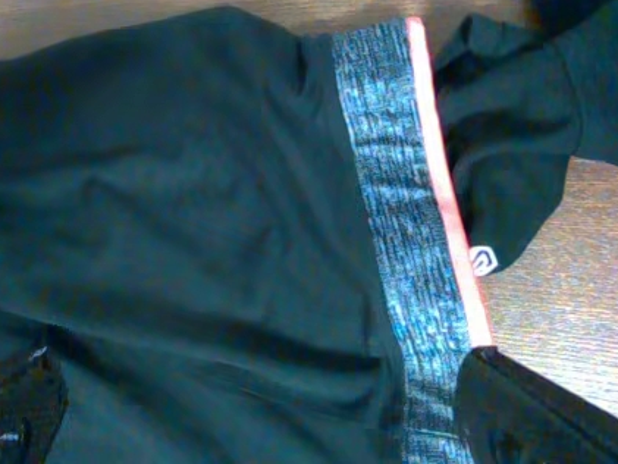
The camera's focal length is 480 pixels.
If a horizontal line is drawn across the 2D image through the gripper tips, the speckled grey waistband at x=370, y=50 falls above it.
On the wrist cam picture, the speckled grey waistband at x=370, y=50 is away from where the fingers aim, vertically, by 4 cm up.
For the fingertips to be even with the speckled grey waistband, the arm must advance 17 cm.
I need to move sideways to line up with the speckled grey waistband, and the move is 5 cm to the right.
